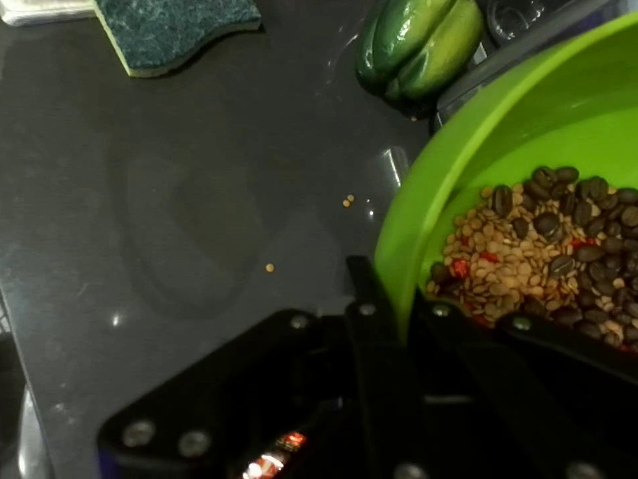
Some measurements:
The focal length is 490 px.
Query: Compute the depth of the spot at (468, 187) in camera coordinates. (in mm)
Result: roughly 214 millimeters
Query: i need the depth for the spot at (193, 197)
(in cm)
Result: roughly 34.1 centimeters
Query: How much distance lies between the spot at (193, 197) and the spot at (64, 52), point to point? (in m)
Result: roughly 0.134 meters
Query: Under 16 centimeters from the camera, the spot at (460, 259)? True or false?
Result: false
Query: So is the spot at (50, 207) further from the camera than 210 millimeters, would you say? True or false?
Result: true
